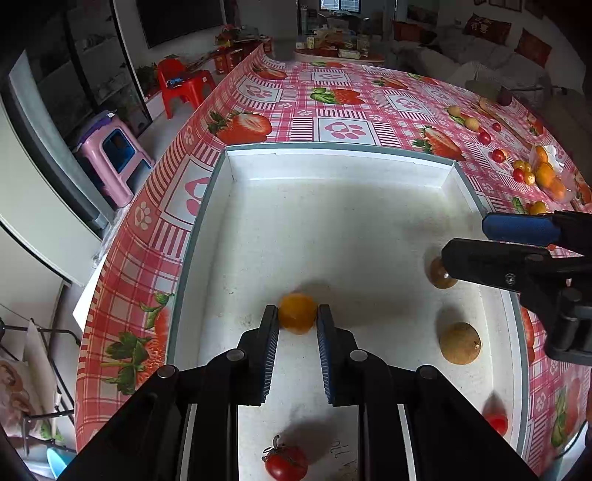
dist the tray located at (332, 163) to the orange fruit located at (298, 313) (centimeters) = 12.6
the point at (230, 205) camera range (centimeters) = 18.1
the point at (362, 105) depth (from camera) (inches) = 11.5
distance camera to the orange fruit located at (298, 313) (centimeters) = 11.2
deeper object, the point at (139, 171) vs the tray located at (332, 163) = point at (139, 171)
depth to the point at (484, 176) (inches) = 8.2
